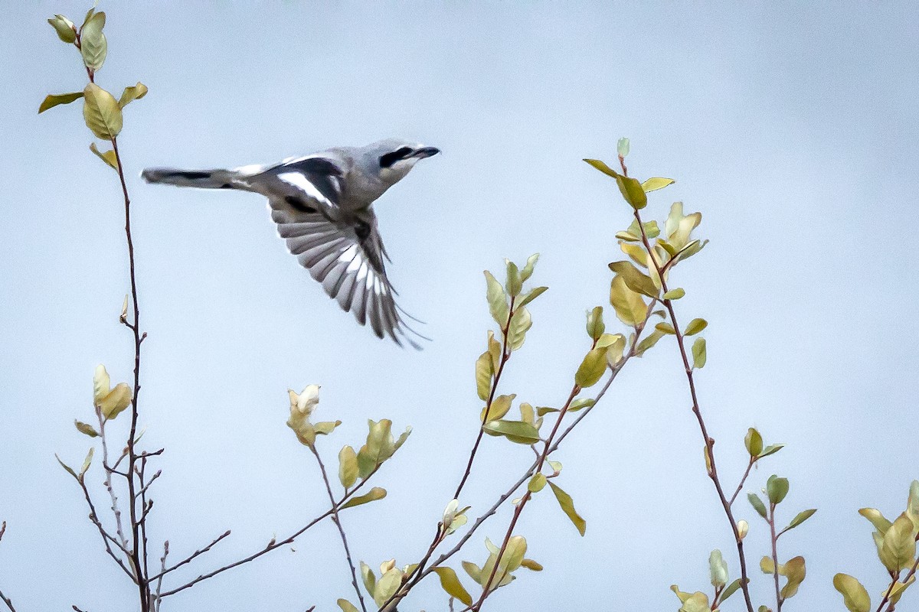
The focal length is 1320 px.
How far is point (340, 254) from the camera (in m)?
1.056
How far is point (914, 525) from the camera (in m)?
0.546
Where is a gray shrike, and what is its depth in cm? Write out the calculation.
Location: (328, 219)
Endpoints: (146, 169), (416, 345)
Apparent size = sqrt((416 - 146)**2 + (345 - 169)**2) = 322 px
Actual size ~ 24.5 cm
Depth = focal length * actual size / apparent size = 1320 * 24.5 / 322 = 100.4 cm
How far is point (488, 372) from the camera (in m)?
0.559
